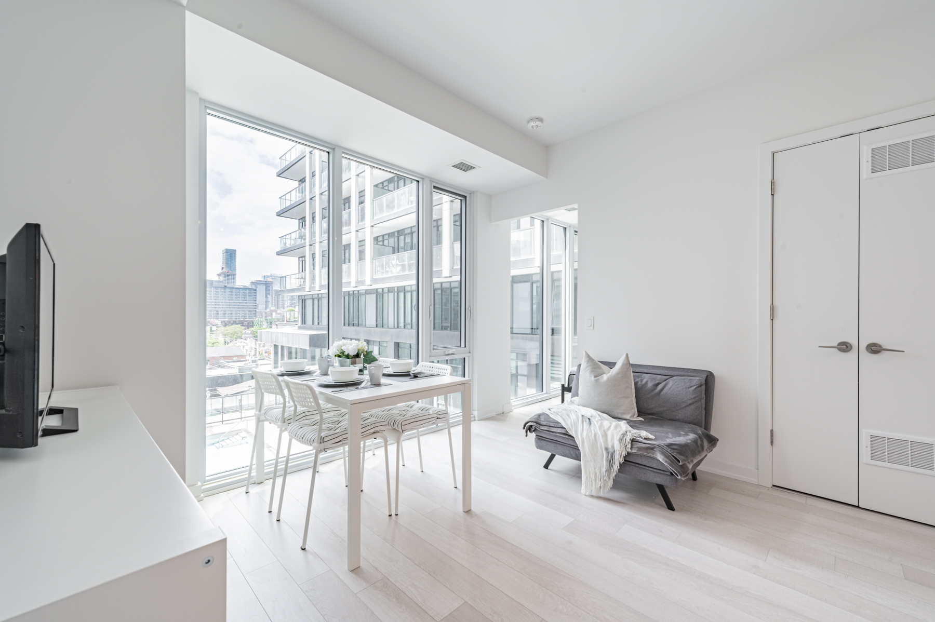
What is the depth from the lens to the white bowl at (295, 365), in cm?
247.1
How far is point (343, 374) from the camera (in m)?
2.166
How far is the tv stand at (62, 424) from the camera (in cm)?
104.8
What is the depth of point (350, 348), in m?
2.426
